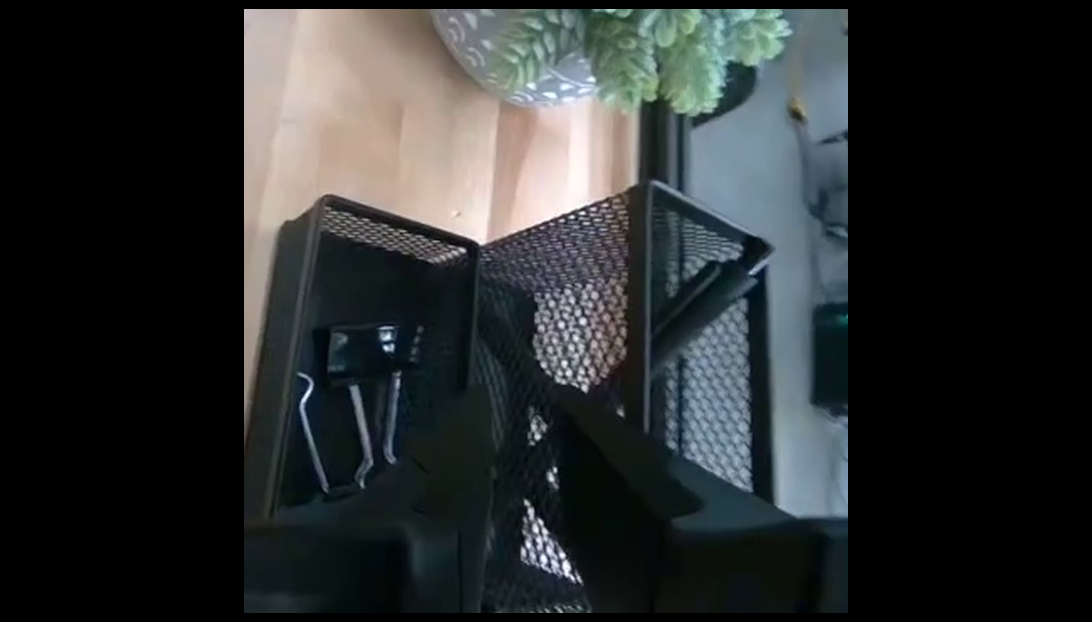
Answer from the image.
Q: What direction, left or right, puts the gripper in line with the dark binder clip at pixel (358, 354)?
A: Left
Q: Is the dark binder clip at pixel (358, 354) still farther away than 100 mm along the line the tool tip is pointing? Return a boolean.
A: False
